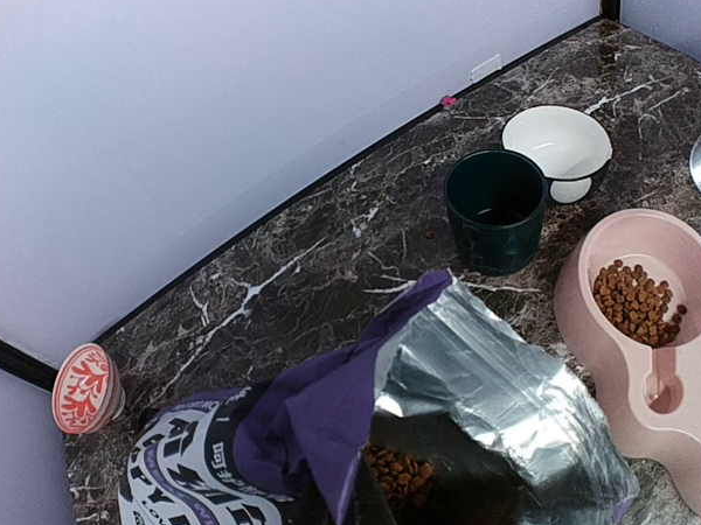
> From this vantage point, how far off is pixel <48, 463>? Round it. Say it as you would aloud.
Sixteen inches.
> How far from the camera would you say pixel <78, 403> is? Round it. Say it as you would aloud.
Sixteen inches.
> What distance separates pixel <549, 23> from the camera? Round it. Say it as you would aloud.
Twenty-one inches.
